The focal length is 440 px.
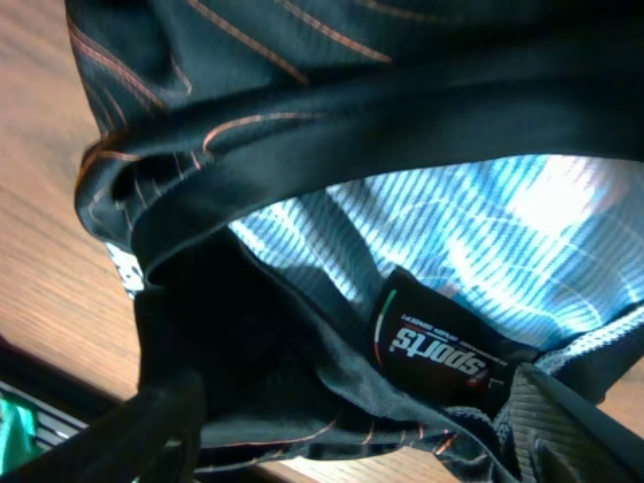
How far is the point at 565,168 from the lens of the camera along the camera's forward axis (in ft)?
0.33

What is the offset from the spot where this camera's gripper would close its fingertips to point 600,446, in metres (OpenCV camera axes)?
(0.032, -0.005, -0.036)

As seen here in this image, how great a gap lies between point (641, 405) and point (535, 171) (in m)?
0.13

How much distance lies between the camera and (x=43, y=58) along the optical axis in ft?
0.59

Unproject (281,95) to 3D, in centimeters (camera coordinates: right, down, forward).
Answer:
(-1.0, -3.5, 10.6)

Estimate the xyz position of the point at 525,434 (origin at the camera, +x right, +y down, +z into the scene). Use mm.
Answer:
(41, 39, 84)

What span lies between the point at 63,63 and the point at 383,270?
0.15 meters

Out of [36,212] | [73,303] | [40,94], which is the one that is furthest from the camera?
[73,303]

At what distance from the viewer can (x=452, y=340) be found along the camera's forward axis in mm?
132

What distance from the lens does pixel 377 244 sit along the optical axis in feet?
0.40

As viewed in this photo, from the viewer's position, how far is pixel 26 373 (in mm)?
297

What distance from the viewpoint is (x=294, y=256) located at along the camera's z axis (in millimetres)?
121

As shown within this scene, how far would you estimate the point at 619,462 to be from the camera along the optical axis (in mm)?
54

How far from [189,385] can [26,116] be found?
16.9 centimetres

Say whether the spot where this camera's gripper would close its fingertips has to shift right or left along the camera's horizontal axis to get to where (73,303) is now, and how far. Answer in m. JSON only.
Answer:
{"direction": "left", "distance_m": 0.146}

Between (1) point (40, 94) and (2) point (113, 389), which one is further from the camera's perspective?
(2) point (113, 389)

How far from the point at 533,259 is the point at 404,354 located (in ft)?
0.16

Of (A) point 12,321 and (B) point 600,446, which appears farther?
(A) point 12,321

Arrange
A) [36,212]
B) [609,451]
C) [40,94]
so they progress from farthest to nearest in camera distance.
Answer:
[36,212] → [40,94] → [609,451]

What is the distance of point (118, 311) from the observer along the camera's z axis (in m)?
0.24

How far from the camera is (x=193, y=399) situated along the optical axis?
0.09 meters

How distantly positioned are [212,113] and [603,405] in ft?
0.62

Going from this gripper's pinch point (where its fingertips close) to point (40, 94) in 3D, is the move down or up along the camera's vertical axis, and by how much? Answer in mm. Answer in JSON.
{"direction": "up", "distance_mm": 95}

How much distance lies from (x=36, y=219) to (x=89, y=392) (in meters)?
0.13

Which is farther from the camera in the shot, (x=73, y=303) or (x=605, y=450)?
(x=73, y=303)

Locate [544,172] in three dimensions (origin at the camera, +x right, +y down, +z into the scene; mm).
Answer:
(54, -17, 101)

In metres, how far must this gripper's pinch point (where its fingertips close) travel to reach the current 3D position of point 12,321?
0.28
